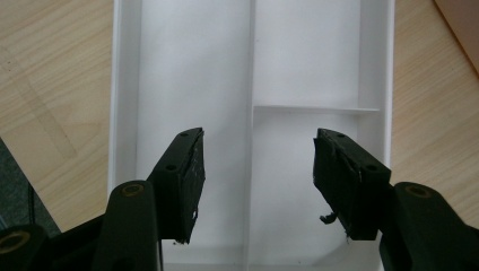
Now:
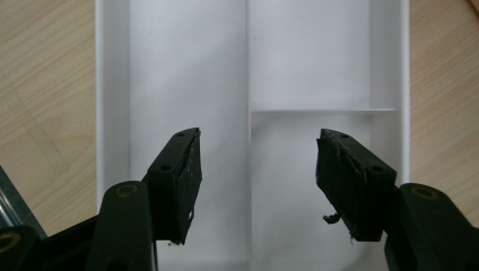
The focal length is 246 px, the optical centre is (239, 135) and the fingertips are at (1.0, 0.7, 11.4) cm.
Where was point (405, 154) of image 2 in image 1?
[386, 151]
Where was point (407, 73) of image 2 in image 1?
[390, 78]
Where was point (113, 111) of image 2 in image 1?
[125, 101]
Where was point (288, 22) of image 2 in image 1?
[288, 25]
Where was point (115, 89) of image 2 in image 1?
[127, 81]
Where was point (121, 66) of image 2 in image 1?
[133, 59]
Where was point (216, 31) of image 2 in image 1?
[222, 30]
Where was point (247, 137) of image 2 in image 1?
[248, 133]
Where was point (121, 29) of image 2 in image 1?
[134, 25]
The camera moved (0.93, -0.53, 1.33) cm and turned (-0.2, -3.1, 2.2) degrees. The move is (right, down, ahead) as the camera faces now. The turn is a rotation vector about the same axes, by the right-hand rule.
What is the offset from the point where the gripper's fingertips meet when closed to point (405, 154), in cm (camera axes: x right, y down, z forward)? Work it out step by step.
Match in image 1: (386, 151)
Lens distortion: small
Corrected for the turn = (386, 151) rotated by (0.2, 3.1, -2.2) degrees = (405, 145)
Shift in y = 145 - 154 = -9 px, too small to triangulate
Depth by eye ≈ 12.4 cm
Right of the camera = (x - centre x) × depth / focal length = (405 - 239) × 12.4 / 246 = 8.4 cm
Down from the camera = (y - centre y) × depth / focal length = (154 - 135) × 12.4 / 246 = 1.0 cm
From the fingertips = (right, down, depth) - fingertips = (8.4, 1.0, 12.4) - (1.0, 0.7, 11.4) = (7.4, 0.3, 1.0) cm
Between the fingers? no
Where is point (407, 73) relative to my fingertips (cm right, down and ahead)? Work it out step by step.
Match in image 1: (390, 78)
Lens distortion: small
Corrected for the turn = (390, 78) rotated by (0.2, 3.1, -2.2) degrees = (407, 69)
Shift in y = 69 - 73 = -4 px, too small to triangulate
Depth by eye ≈ 12.6 cm
Right of the camera = (x - centre x) × depth / focal length = (407 - 239) × 12.6 / 246 = 8.6 cm
Down from the camera = (y - centre y) × depth / focal length = (73 - 135) × 12.6 / 246 = -3.2 cm
From the fingertips = (right, down, depth) - fingertips = (8.6, -3.2, 12.6) - (1.0, 0.7, 11.4) = (7.6, -3.9, 1.2) cm
Between the fingers? no
